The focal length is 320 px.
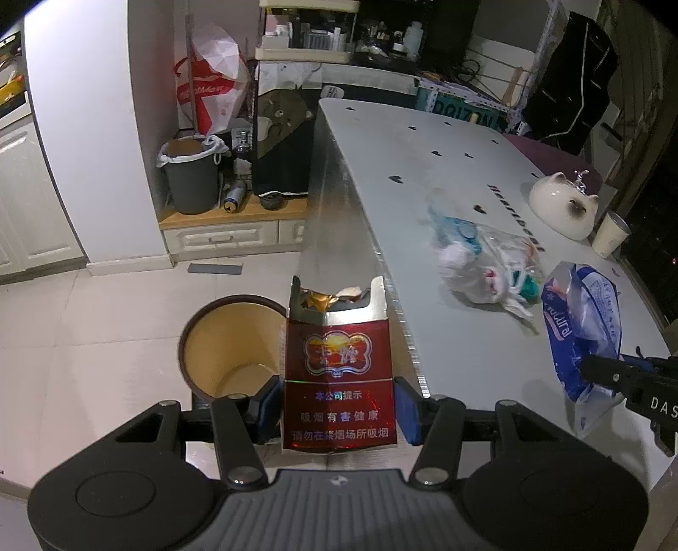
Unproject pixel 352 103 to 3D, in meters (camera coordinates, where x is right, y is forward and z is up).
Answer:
(0.045, 0.829, 0.638)

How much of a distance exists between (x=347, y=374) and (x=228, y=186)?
1.309 meters

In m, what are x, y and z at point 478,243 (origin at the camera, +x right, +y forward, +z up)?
(0.191, 0.395, 0.091)

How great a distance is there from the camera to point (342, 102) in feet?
2.694

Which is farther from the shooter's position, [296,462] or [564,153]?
[564,153]

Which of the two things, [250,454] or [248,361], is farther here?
[248,361]

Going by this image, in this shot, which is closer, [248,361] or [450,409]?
[450,409]

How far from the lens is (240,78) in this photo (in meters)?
0.850

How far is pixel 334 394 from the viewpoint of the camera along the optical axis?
0.141m

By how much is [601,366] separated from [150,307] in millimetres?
1381

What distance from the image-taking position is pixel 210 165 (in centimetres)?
103.3

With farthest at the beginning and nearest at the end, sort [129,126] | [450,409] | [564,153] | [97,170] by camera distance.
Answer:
[564,153] > [97,170] > [129,126] > [450,409]

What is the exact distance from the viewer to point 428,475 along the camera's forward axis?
0.199 ft

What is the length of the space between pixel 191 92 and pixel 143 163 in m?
0.374

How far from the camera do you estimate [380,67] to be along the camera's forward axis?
2.876 feet

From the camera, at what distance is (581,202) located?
509 mm

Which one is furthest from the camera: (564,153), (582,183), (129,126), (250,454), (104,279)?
(104,279)

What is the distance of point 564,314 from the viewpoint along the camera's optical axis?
0.672 ft

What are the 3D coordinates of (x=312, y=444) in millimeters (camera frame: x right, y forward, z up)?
(-11, 132, -60)

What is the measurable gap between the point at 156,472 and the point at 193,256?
55.47 inches

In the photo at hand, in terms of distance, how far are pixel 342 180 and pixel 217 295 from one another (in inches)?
33.46

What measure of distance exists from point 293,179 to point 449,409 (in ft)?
4.109

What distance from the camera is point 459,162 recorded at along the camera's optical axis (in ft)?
2.214
